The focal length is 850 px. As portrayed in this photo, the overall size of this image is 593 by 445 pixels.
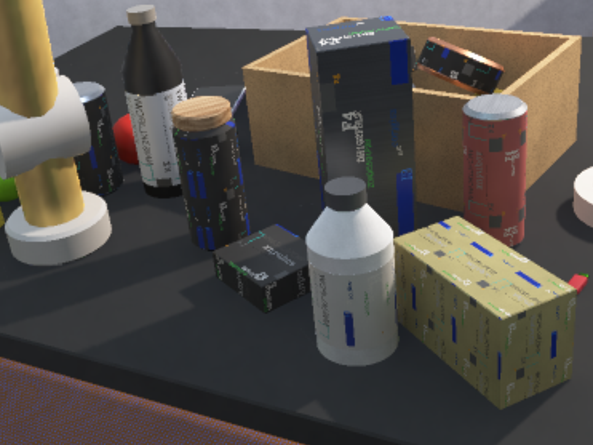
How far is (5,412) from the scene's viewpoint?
6.189 feet

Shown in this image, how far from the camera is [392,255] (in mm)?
641

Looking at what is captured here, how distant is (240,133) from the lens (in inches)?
42.98

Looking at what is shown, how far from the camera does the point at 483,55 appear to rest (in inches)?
38.69

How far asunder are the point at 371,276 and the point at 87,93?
17.57 inches

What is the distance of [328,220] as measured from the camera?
62.7 cm

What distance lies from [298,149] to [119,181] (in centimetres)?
21.2

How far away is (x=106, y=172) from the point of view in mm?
955

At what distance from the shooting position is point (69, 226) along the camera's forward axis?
0.836 m

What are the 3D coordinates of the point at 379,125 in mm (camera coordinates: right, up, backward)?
(65, 76, -677)

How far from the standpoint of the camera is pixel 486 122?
0.727m

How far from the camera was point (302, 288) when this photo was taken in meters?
0.751

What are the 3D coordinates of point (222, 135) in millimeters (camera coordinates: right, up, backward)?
(-67, 80, -777)

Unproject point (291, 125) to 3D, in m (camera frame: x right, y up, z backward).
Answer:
(-0.005, 0.107, -0.942)
